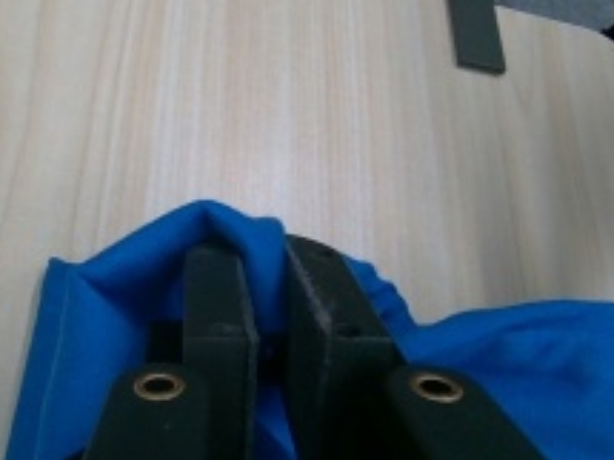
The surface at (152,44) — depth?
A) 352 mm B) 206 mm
B) 206 mm
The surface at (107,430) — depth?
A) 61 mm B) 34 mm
A) 61 mm
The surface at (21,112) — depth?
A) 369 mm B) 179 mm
B) 179 mm
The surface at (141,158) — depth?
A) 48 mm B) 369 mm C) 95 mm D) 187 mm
D) 187 mm
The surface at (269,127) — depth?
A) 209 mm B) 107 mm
A) 209 mm
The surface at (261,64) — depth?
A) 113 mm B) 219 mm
B) 219 mm
